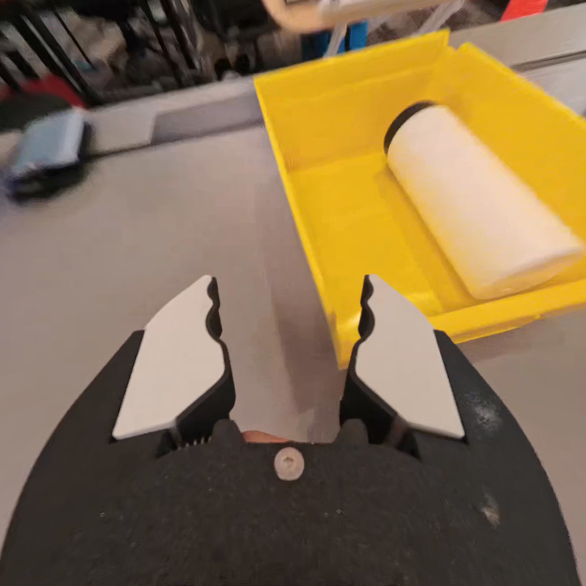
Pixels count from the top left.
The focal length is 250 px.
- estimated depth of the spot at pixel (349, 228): 28 centimeters
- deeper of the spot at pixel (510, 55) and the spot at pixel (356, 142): The spot at pixel (510, 55)
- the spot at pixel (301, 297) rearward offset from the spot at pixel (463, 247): 5 centimeters
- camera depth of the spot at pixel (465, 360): 8 centimeters
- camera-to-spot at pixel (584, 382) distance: 19 centimeters
